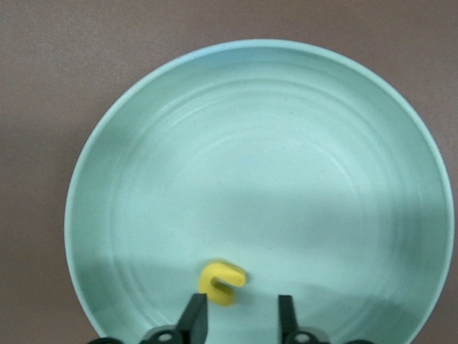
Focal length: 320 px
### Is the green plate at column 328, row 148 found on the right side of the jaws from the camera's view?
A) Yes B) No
A

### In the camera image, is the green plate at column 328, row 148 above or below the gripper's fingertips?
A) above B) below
A

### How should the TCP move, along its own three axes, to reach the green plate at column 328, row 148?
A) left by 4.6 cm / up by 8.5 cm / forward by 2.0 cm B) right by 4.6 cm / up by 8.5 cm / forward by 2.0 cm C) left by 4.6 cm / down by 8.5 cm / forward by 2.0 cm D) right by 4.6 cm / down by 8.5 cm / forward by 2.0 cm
B

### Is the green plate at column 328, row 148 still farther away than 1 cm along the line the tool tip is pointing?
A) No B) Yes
B

